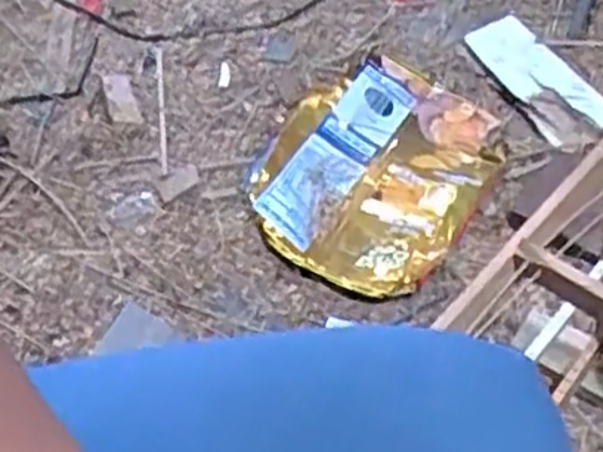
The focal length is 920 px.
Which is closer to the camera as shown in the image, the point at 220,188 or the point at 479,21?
the point at 220,188

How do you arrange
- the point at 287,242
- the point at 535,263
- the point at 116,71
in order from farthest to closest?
the point at 116,71
the point at 287,242
the point at 535,263

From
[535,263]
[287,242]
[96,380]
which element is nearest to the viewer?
[96,380]

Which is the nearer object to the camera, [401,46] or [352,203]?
[352,203]

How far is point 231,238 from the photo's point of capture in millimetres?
946

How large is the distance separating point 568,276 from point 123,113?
0.674m

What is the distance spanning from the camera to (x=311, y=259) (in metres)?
0.919

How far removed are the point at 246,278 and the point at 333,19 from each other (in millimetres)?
382

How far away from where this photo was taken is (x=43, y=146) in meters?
1.029

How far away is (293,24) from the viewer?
113.4cm

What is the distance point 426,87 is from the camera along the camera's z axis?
3.384 ft

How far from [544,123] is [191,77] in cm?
42.4

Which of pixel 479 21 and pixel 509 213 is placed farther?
pixel 479 21

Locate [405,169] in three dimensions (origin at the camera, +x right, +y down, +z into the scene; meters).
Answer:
(0.113, -0.062, 0.988)

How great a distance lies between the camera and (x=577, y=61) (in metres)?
1.099

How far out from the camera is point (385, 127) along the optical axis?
102.0cm

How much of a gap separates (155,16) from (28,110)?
8.07 inches

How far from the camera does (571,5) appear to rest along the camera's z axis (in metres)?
1.154

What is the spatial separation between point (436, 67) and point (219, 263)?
0.376 m

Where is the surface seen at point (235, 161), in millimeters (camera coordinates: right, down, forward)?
(-72, -71, 1021)

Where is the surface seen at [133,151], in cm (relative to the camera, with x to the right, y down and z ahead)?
(-18.5, -8.3, 103.1)

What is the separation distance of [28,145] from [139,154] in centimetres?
12.1

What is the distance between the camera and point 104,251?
959mm
